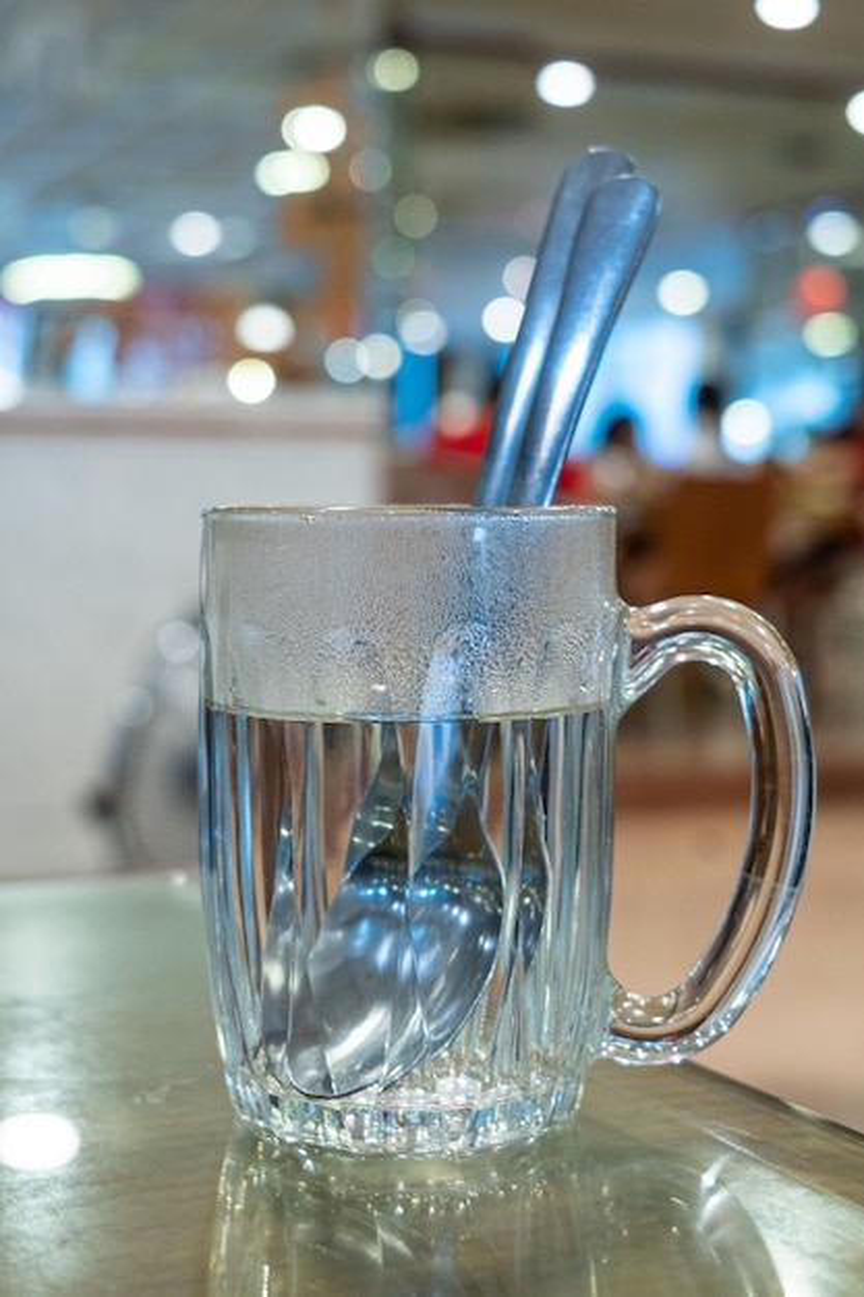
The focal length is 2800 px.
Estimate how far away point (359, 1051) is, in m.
0.527
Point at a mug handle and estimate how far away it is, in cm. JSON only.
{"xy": [765, 827], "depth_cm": 53.7}
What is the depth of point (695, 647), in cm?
54.7
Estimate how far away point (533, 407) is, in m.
0.557
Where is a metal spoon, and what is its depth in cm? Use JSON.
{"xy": [427, 933], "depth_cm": 53.2}
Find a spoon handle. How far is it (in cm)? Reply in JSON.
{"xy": [541, 320], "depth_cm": 56.3}
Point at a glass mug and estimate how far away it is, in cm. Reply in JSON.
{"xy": [450, 819], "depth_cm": 53.7}
